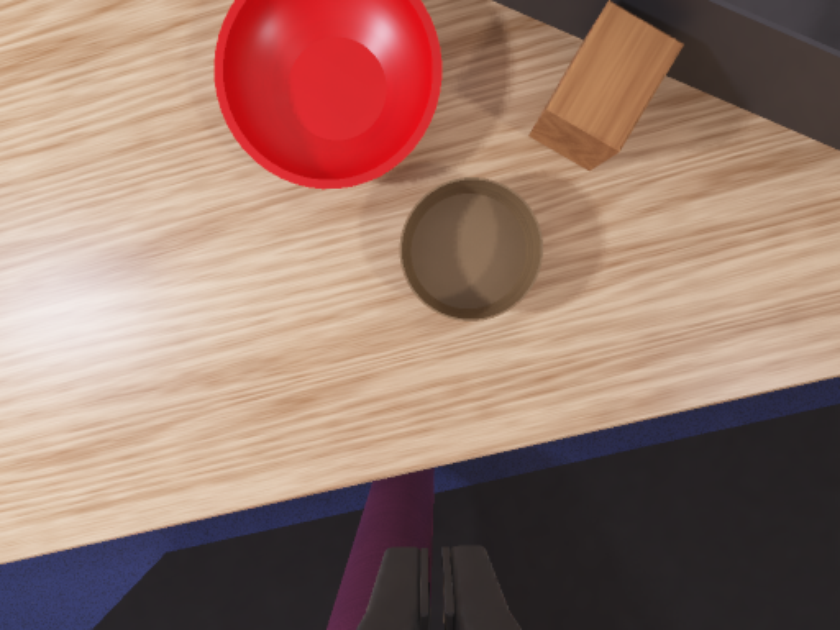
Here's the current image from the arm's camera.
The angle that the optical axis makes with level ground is 84°.
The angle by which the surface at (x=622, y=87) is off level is 0°.
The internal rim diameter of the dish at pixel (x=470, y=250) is 68 millimeters.
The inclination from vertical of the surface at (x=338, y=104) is 90°.
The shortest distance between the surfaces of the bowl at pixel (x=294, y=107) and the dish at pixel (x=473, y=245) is 20 millimeters.
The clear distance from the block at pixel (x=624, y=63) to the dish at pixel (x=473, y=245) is 33 millimeters.
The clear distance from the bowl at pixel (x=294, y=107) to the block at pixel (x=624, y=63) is 49 millimeters.
